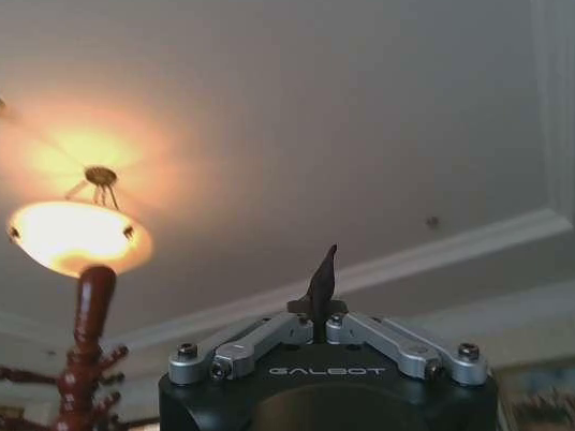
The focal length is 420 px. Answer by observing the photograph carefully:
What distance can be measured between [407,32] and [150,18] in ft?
2.86

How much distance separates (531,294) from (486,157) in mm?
1803

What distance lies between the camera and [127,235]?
66.59 inches

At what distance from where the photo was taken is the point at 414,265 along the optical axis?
2839mm

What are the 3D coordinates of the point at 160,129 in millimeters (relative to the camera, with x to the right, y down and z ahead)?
(-535, -364, 1766)

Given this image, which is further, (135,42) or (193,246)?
(193,246)

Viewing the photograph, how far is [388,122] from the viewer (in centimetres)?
182.8

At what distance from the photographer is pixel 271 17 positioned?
1.38m

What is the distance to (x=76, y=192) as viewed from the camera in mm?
2050

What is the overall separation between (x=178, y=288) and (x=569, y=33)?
272.1 cm

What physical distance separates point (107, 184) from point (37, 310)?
185.2cm

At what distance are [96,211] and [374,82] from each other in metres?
1.18

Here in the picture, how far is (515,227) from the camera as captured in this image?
8.516 ft

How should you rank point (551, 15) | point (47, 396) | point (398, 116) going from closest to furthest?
point (551, 15)
point (398, 116)
point (47, 396)

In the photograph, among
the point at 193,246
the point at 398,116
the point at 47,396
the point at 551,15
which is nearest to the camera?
the point at 551,15

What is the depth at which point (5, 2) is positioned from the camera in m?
1.29

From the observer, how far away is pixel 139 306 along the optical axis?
10.881 feet

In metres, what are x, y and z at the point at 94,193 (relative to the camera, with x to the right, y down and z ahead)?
(-0.945, -0.108, 2.063)

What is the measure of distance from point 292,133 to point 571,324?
8.825 ft

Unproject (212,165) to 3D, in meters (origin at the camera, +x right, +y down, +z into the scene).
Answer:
(-0.351, -0.235, 1.983)

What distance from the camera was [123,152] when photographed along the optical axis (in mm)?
1869

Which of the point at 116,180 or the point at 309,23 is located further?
the point at 116,180
